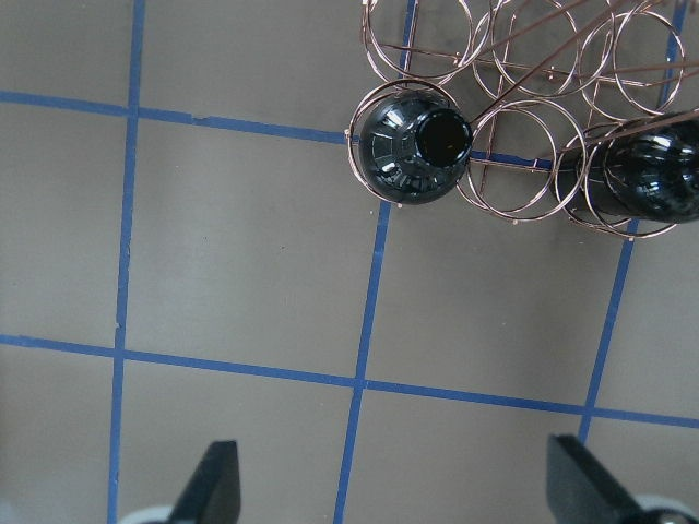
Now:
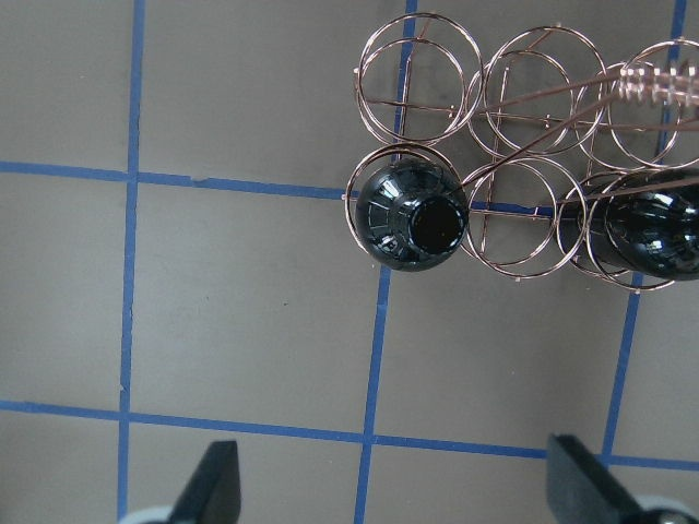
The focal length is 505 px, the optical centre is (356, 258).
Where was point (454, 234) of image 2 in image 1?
[462, 145]
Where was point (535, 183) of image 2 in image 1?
[536, 134]
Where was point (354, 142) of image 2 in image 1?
[356, 86]
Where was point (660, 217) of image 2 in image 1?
[658, 159]
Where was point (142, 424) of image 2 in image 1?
[137, 361]
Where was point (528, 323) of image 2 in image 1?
[521, 275]
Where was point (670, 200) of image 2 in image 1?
[668, 142]
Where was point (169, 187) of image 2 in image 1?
[170, 124]
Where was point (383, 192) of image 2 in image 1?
[387, 122]
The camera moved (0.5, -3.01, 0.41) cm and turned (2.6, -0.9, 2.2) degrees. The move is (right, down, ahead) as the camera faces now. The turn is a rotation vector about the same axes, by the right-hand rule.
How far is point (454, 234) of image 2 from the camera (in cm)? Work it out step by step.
Match in image 1: (462, 145)
Lens distortion: small
Corrected for the turn = (462, 145) rotated by (-2.6, 0.9, -2.2) degrees = (465, 164)
Disparity in y = 164 - 234 = -70 px
Pixels from centre = 164 - 258 = -94 px
Depth = (focal length × move down - pixels from centre × move ahead) / disparity = (505 × (-3.01) - (-94) × 0.41) / (-70) = (-1520.05 - (-38.54)) / (-70) = -1481.51 / (-70) = 21.2 cm
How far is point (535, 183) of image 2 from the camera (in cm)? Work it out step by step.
Match in image 1: (536, 134)
Lens distortion: small
Corrected for the turn = (536, 134) rotated by (-2.6, 0.9, -2.2) degrees = (539, 151)
Disparity in y = 151 - 183 = -32 px
Pixels from centre = 151 - 258 = -107 px
Depth = (focal length × move down - pixels from centre × move ahead) / disparity = (505 × (-3.01) - (-107) × 0.41) / (-32) = (-1520.05 - (-43.87)) / (-32) = -1476.18 / (-32) = 46.1 cm
